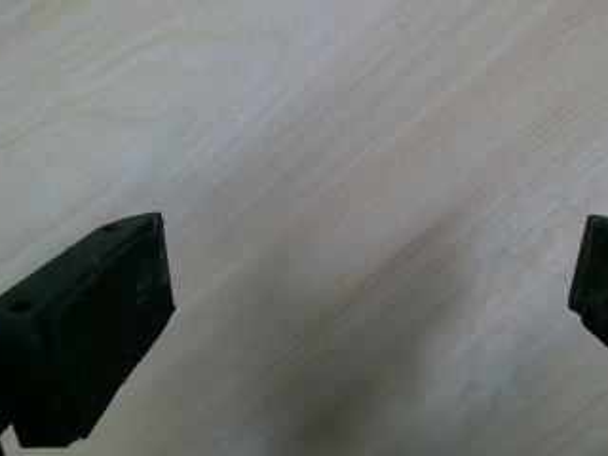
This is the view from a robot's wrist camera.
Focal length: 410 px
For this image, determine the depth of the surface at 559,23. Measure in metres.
0.13 metres.
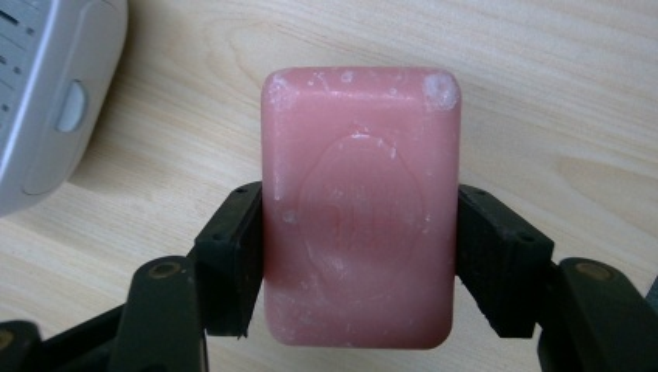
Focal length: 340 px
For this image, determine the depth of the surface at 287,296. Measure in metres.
0.09 metres.
